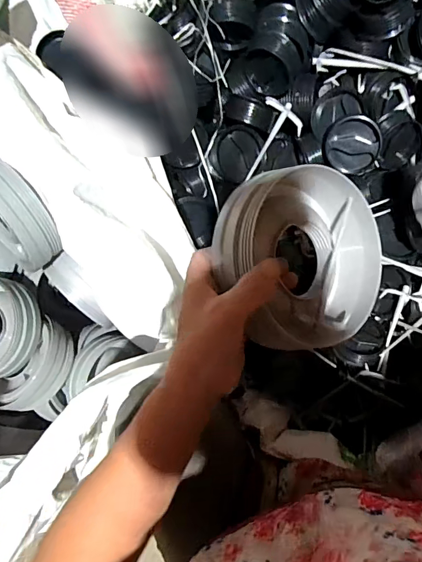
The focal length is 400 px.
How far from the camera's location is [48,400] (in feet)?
2.205

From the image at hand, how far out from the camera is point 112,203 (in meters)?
0.485

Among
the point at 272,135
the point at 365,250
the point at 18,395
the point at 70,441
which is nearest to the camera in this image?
the point at 365,250

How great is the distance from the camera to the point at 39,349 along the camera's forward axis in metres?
0.667

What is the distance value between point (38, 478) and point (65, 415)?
67mm

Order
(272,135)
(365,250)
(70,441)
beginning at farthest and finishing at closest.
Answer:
(272,135) > (70,441) > (365,250)

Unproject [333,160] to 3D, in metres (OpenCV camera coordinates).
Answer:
(0.162, -0.152, 0.517)

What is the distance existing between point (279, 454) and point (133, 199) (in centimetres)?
37.4

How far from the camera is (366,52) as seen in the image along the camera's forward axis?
53.5cm

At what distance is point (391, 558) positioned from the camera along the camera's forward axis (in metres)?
0.185

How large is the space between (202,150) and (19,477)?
0.432m

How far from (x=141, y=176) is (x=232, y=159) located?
12.5 cm

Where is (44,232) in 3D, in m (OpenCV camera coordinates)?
(-0.218, -0.061, 0.571)

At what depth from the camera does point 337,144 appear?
49.8cm

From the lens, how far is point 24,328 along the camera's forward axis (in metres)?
0.655

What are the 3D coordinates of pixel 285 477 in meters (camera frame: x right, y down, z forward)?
(0.093, 0.241, 0.462)

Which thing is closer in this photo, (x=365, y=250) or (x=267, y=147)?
(x=365, y=250)

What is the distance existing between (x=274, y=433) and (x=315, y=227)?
11.80 inches

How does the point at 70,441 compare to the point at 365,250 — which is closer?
the point at 365,250

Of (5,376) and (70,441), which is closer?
(70,441)

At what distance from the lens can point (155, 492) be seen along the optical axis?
30.2 centimetres

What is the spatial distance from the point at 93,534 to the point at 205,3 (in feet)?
1.785

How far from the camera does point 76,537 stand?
0.962ft
